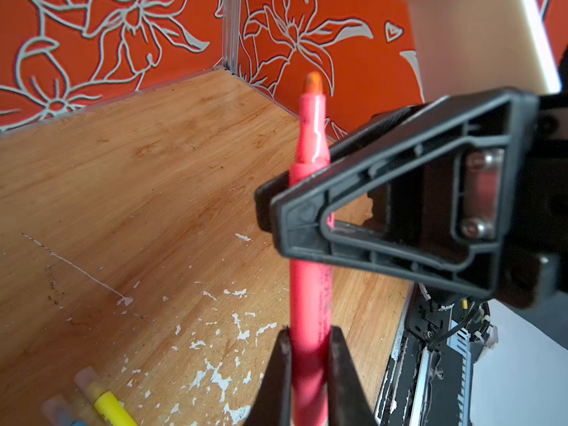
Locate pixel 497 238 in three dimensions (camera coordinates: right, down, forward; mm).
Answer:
(76, 9, 79)

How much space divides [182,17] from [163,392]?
71.9 cm

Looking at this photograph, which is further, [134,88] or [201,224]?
[134,88]

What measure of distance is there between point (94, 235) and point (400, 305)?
0.499 m

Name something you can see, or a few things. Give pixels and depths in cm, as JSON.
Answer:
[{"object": "slim pink-red plastic marker pen", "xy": [310, 295], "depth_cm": 7.9}]

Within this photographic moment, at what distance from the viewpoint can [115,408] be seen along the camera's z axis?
0.271 metres

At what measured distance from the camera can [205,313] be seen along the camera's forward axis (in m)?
0.347

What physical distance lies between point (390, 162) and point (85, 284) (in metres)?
0.409

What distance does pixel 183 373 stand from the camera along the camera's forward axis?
306 mm

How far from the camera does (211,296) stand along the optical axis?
1.185 ft

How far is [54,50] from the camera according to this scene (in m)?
0.460

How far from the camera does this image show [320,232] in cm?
7.5

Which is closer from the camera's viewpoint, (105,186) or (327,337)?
(327,337)

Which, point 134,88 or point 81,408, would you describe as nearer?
point 81,408

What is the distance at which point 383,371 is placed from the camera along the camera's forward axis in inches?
13.63

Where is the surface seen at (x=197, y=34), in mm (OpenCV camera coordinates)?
(-232, -451, 654)

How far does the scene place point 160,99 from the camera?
1.932ft

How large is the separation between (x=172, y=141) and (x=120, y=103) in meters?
0.154
